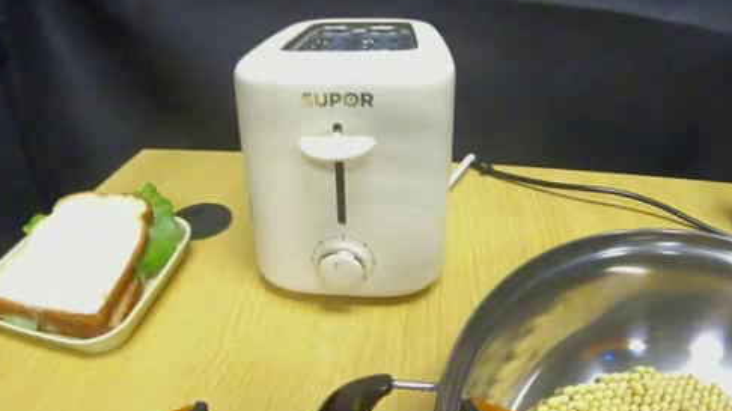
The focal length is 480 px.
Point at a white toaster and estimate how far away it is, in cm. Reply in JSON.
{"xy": [347, 152], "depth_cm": 21.6}
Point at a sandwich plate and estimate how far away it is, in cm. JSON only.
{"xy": [71, 273], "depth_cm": 24.1}
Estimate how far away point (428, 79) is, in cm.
21.2
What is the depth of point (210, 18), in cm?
47.1
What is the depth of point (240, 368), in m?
0.231
